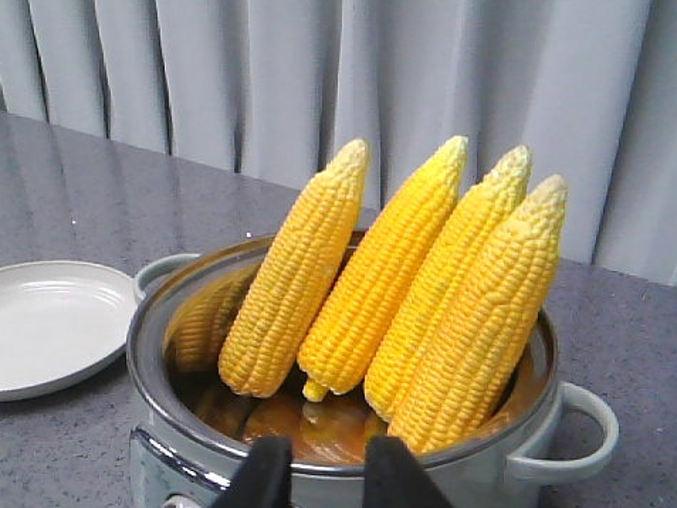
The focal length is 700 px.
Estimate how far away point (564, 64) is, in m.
0.665
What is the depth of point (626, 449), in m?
0.518
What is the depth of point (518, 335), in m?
0.370
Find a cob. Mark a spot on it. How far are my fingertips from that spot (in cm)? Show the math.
Where the fingertips would meet: at (329, 490), depth ≈ 12.0 cm
Cob: at (345, 335), depth ≈ 44.1 cm
Ahead = object depth - fingertip depth = 44.1 - 12.0 = 32.1 cm
Right of the fingertips ≈ 1.1 cm
Down from the fingertips ≈ -1.7 cm
Distance = √(ahead² + right² + down²) = √(32.1² + 1.1² + (-1.7)²) = 32.2 cm
